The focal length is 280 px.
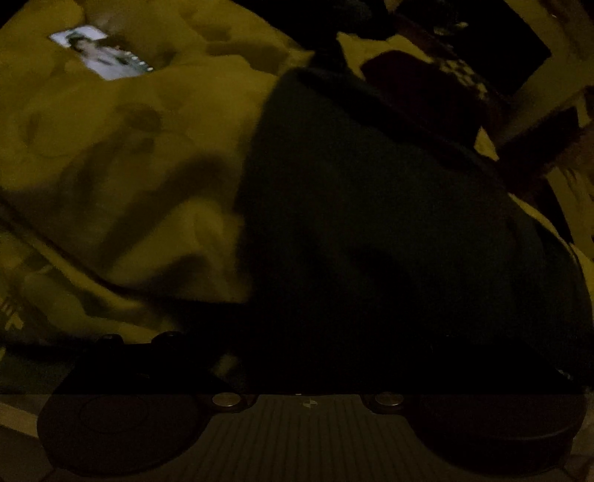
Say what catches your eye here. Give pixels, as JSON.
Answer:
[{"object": "large dark garment", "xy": [371, 222]}, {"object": "pale bed cover", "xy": [130, 167]}, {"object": "lit phone screen", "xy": [100, 51]}]

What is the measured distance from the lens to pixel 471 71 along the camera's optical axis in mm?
771

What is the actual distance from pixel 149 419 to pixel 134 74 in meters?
0.277

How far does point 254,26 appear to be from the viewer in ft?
0.816

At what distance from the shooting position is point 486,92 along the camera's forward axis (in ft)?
2.485

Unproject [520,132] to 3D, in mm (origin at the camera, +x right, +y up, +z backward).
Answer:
(1798, 1043, -1649)

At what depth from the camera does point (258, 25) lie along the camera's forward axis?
0.254 m

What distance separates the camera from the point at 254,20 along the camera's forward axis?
251 mm

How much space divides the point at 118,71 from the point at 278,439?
29.6cm

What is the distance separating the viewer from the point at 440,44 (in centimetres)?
134.7

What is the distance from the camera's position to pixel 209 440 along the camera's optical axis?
48 mm

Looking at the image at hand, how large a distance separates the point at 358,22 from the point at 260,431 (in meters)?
0.955

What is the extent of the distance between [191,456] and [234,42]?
0.336 m

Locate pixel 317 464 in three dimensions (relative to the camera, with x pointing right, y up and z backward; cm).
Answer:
(0.2, -4.1, -4.4)

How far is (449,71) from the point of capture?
2.434 feet
